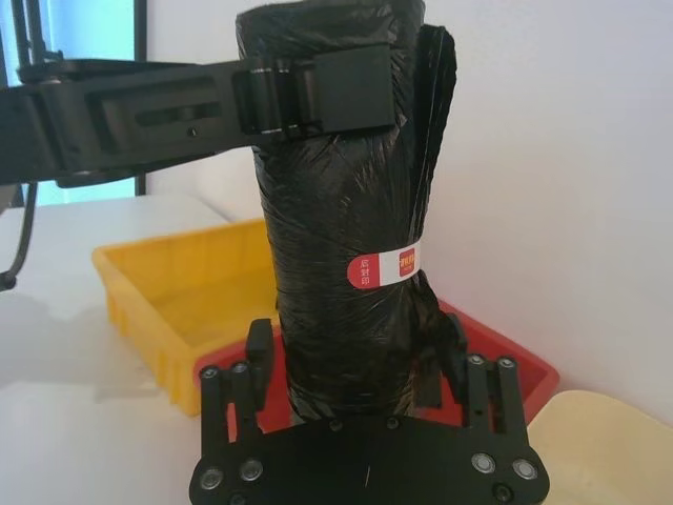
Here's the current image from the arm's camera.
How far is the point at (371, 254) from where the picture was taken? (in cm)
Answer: Depth: 11.5 centimeters.
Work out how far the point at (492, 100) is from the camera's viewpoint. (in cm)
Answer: Roughly 32.9 centimeters.
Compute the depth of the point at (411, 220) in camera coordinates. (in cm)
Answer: Close to 11.7 centimeters.
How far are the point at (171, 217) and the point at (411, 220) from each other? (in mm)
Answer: It comes to 586 millimeters.
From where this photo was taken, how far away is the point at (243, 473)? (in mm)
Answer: Close to 105 millimeters.
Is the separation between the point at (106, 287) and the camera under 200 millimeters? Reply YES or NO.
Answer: NO
